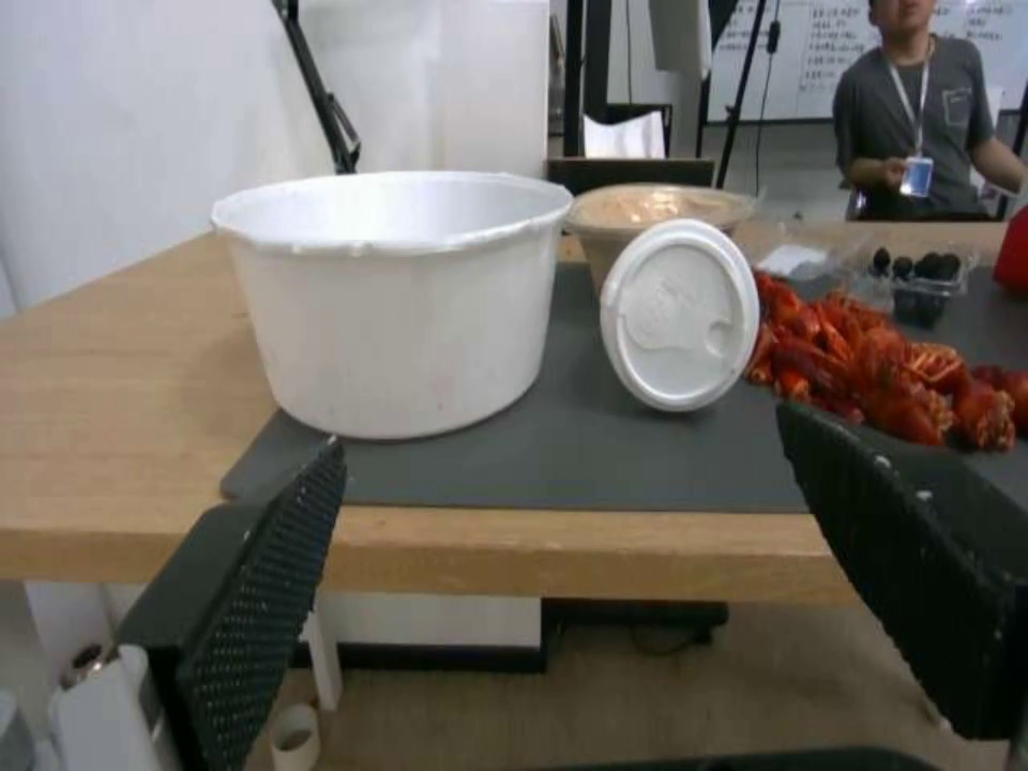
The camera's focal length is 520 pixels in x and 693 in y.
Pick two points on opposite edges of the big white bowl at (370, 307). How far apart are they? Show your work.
True span ≈ 18.3 cm
Edges: (251, 319), (552, 290)
Span in pixels = √((552 − 251)² + (319 − 290)²) = 302 px
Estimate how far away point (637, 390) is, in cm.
32.3
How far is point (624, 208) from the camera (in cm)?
55.0
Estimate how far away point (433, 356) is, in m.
0.290
